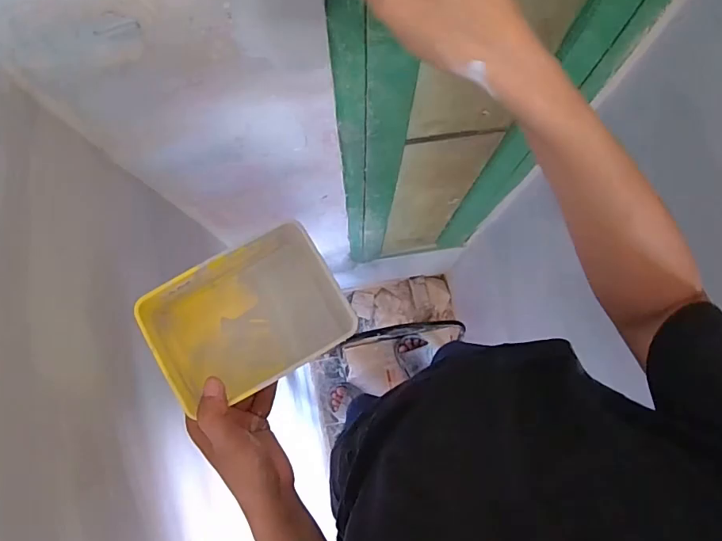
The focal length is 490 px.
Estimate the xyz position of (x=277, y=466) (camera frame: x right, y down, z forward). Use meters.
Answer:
(-0.070, 0.171, 0.396)

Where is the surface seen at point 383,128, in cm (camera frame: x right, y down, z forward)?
(3.4, -20.2, 67.9)

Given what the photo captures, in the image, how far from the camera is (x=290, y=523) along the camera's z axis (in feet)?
1.246

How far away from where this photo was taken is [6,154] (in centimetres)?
32.9

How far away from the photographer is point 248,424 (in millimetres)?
424

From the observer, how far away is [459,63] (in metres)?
0.232

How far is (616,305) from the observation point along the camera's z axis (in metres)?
0.354

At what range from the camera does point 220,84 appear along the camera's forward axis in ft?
1.491

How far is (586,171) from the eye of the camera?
25.5cm

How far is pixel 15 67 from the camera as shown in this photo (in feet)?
1.044

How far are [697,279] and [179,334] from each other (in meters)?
0.437

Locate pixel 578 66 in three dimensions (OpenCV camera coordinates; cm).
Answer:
(29.0, -26.6, 55.8)

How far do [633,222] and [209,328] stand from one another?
35.8 cm

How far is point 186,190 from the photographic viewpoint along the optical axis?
2.378 ft

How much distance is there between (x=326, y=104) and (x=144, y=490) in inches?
18.87
